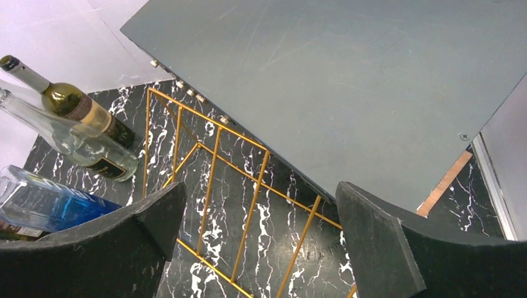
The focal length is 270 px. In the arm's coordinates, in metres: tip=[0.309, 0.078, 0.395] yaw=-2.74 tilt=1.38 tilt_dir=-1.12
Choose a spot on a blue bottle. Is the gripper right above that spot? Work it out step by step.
Blue bottle: at (45, 206)
Spot straight below the gripper: (312, 261)
Offset right in the image ~ -0.338 m
Offset up in the image ~ 0.058 m
Image right, in the arm's axes = (cos(yaw), sin(yaw)) = (cos(-2.74), sin(-2.74)) = (-0.920, -0.391)
Image up, in the arm's axes = (-sin(yaw), cos(yaw)) = (0.391, -0.920)
Move = offset right * image right + offset up * image up = -0.338 * (-0.920, -0.391) + 0.058 * (0.391, -0.920) = (0.334, 0.079) m
Target = tip + move = (0.309, 0.078) + (0.334, 0.079) = (0.643, 0.157) m
Distance to move = sqrt(0.334**2 + 0.079**2) = 0.343 m
Lined up (within 0.02 m)? 0.343 >= 0.02, so no
